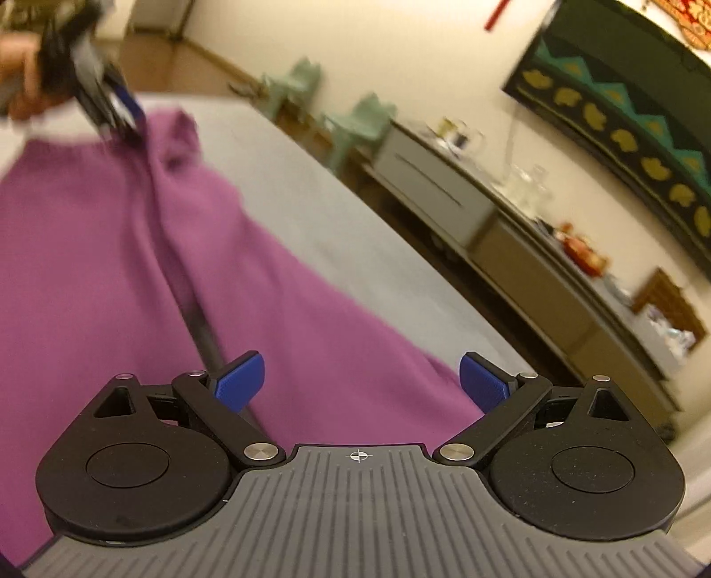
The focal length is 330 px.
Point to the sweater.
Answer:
[110,248]

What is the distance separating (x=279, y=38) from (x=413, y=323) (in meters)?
2.679

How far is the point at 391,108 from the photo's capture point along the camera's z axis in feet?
5.177

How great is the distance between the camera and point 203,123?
478mm

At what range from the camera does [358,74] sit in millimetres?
1716

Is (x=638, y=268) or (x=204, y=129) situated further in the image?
(x=638, y=268)

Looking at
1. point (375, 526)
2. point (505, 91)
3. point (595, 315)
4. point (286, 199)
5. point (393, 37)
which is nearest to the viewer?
point (375, 526)

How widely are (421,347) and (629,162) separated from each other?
4.308 feet

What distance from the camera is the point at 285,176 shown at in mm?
453

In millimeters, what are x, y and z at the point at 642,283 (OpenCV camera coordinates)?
(1259, -4, 1100)

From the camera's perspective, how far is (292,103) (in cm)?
209.5

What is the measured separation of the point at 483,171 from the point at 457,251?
377mm

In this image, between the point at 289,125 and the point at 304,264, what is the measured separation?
79.13 inches

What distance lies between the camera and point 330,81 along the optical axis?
1.864 m

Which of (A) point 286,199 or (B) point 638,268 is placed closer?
(A) point 286,199

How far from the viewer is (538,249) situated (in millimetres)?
1077

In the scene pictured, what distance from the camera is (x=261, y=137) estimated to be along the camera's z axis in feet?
1.725

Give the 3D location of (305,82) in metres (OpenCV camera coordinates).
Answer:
(-0.386, -1.371, 1.942)
